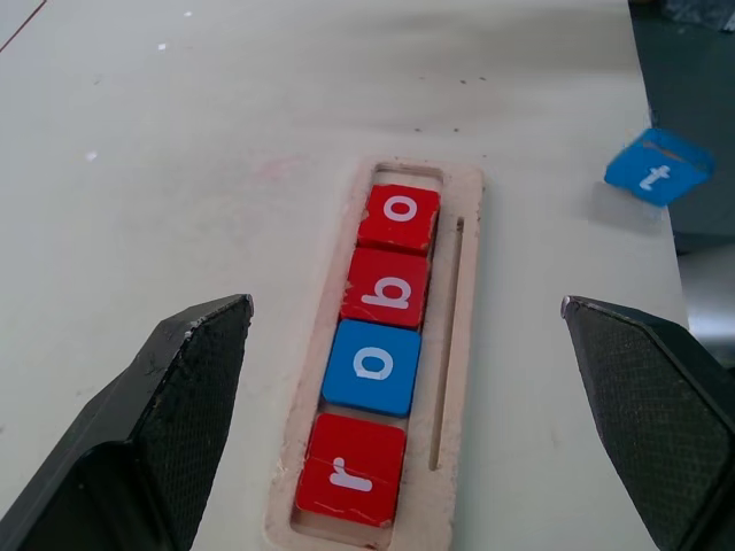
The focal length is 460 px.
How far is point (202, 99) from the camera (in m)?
0.245
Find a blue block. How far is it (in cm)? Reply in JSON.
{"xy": [373, 361], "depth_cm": 16.3}
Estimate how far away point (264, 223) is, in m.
0.206
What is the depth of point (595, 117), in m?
0.237
